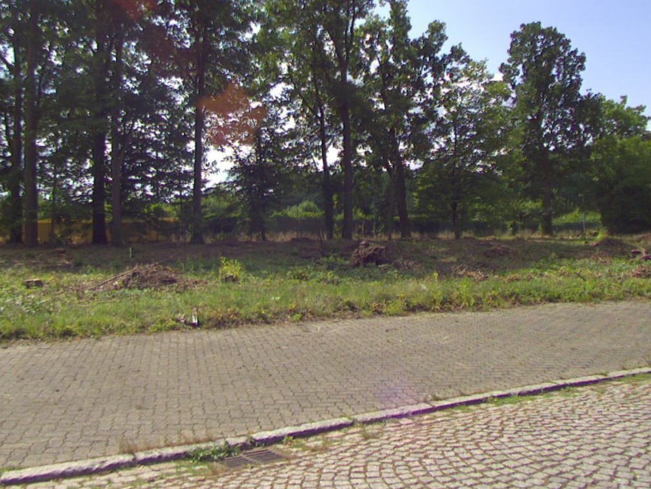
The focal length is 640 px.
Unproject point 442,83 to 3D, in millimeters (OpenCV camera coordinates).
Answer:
(9772, -13150, 54746)

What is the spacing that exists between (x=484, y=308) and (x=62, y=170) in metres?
30.5

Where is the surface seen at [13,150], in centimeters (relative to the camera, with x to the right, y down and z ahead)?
(-1923, -556, 3761)

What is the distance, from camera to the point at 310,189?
50.7 m

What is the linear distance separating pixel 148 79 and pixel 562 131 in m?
47.3

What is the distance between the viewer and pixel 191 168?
41606 mm

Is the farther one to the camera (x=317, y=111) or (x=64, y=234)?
(x=317, y=111)

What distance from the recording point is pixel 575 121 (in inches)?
2705

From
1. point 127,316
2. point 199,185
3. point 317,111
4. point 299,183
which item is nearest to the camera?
point 127,316

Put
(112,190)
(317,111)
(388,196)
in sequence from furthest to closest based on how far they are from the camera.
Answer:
(317,111), (388,196), (112,190)

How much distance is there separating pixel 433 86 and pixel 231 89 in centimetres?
2483

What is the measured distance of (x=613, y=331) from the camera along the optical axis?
997 cm

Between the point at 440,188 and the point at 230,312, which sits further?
the point at 440,188

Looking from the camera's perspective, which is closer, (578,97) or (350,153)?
(350,153)

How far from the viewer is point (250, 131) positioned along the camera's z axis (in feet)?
136

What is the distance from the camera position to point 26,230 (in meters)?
35.1

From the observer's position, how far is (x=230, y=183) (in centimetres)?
4354

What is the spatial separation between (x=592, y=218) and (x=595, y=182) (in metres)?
13.3

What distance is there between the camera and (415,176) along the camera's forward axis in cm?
5743

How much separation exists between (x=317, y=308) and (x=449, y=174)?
46493 millimetres

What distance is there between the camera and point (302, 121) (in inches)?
2004

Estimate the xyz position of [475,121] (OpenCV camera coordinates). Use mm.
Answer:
(13192, -10520, 57974)

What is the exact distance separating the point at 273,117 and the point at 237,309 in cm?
3573
